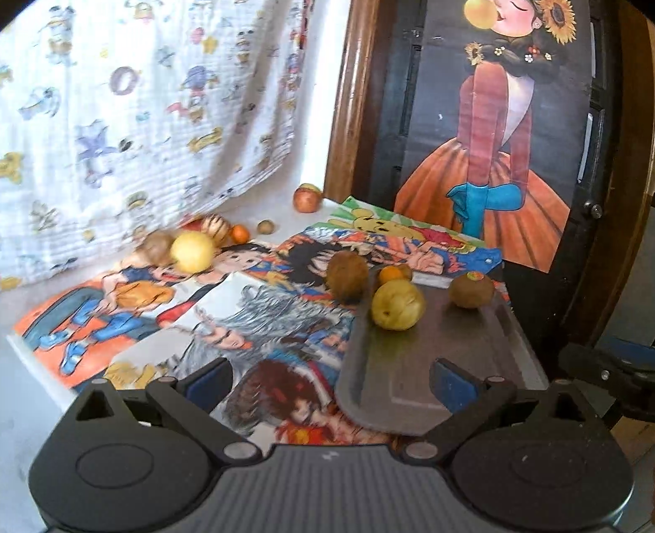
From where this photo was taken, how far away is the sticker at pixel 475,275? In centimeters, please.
35.9 centimeters
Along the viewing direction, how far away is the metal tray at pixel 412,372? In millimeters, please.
258 millimeters
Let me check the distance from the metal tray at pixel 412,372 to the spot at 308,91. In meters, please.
0.710 meters
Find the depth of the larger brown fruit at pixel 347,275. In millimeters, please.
349 millimeters
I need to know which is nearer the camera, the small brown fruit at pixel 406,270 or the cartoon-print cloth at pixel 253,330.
the cartoon-print cloth
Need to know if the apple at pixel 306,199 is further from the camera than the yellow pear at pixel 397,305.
yes
